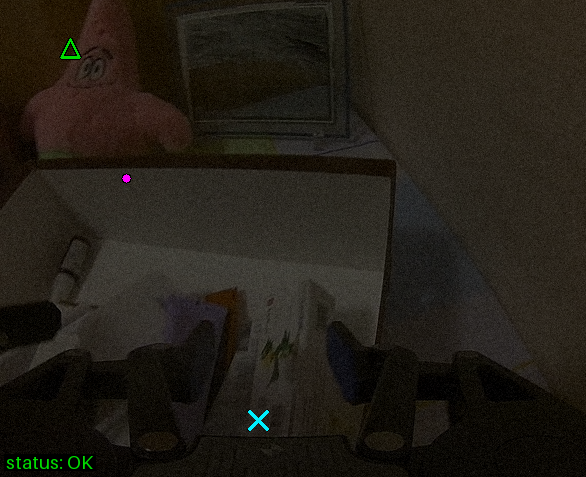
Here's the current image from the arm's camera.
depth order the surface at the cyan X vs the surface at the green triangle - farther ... The surface at the green triangle.
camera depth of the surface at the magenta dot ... 299 millimetres.
